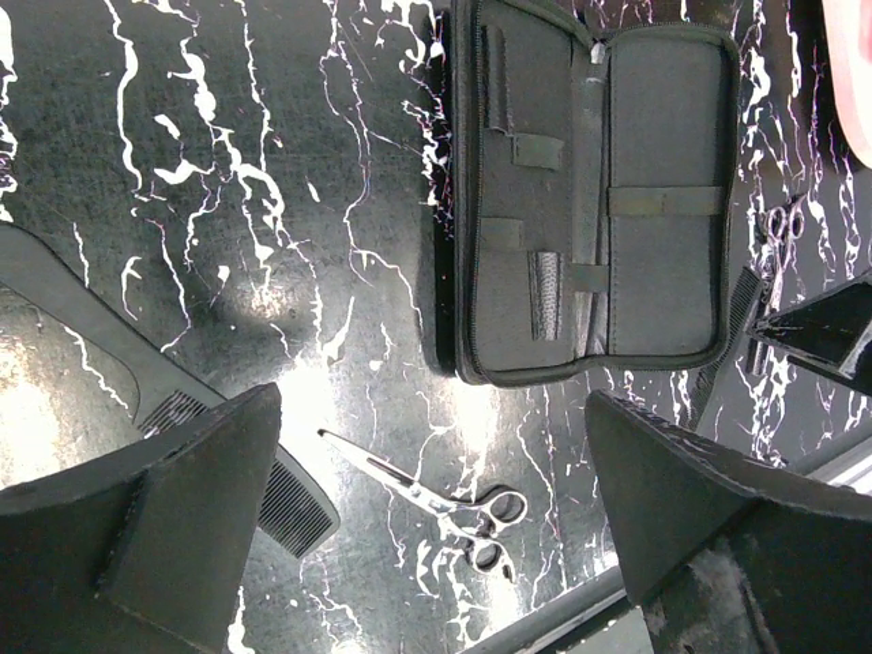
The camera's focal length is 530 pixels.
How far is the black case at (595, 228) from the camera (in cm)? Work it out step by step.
True size ≈ 20.5 cm
Edge pixels: (595, 40), (595, 364)
Size in the image = 364 − 40 = 324 px
Depth = focal length × true size / size in the image = 530 × 20.5 / 324 = 33.5 cm
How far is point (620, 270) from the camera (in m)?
0.353
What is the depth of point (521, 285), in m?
0.316
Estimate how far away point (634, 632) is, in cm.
41.3
